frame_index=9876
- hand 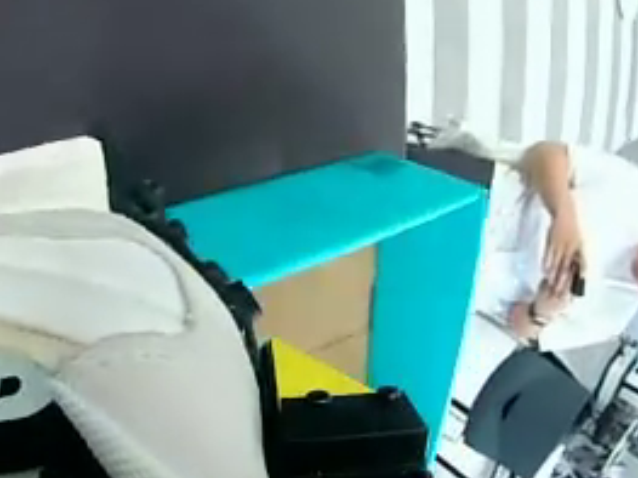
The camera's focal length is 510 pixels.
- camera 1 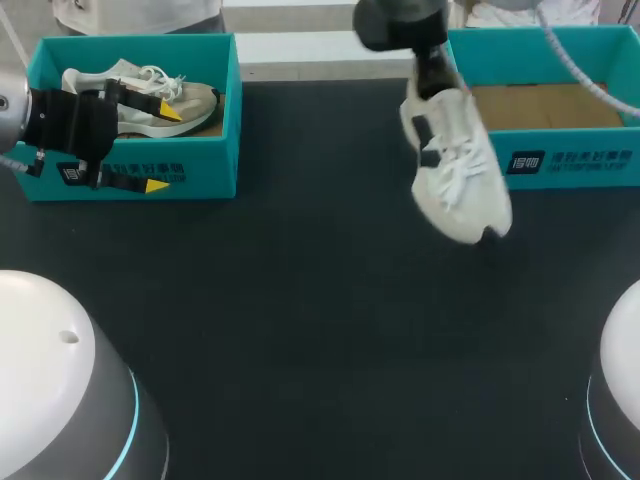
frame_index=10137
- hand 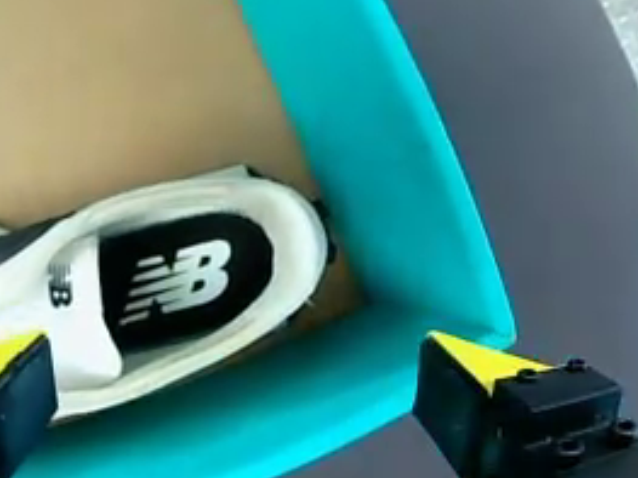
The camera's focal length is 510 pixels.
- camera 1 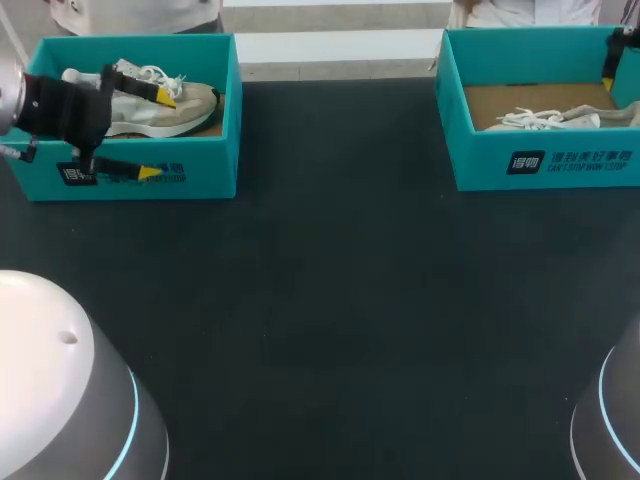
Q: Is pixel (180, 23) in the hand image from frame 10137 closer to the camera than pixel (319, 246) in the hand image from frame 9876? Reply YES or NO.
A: YES
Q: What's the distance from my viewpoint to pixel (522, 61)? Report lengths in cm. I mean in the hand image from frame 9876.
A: 196.3 cm
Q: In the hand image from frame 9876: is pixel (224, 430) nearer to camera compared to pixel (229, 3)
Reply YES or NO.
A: YES
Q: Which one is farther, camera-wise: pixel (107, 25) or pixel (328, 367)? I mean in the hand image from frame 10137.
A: Pixel (107, 25)
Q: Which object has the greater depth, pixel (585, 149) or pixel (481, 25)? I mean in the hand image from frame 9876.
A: Pixel (481, 25)
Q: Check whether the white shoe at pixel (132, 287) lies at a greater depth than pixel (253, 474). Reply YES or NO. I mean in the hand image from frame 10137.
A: YES
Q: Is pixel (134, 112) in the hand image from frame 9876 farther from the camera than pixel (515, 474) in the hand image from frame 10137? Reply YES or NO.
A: YES
